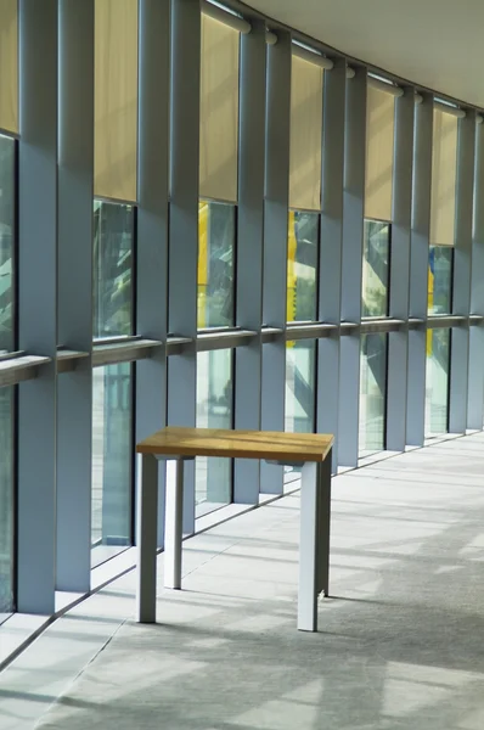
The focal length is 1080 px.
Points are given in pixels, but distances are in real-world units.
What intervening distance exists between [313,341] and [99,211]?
14.0 ft

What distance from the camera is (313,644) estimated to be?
5625 mm

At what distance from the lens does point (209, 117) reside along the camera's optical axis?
8430 mm

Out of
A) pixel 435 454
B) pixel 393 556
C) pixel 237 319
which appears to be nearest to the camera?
pixel 393 556

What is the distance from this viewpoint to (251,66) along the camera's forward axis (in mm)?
8859

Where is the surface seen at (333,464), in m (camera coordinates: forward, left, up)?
(10.77, -0.92, -0.99)

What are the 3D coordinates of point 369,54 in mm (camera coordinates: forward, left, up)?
(10336, -1216, 2972)

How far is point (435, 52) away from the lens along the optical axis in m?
10.2

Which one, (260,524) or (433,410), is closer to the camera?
(260,524)

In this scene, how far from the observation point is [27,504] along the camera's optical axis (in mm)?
5758

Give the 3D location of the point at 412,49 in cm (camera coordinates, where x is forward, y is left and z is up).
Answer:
(1004, -159, 293)

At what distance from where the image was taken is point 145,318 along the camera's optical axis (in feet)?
24.4

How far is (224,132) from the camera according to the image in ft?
28.5

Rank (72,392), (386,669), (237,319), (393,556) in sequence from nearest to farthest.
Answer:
(386,669) → (72,392) → (393,556) → (237,319)

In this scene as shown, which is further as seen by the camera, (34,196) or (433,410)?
(433,410)

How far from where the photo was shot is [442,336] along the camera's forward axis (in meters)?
13.9

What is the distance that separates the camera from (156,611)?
604 cm

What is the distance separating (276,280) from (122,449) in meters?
2.77

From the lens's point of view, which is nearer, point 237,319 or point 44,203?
point 44,203

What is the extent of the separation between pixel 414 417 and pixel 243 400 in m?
4.14

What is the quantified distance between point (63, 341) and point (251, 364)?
10.0 feet

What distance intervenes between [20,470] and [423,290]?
7.85m

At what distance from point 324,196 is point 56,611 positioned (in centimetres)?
576
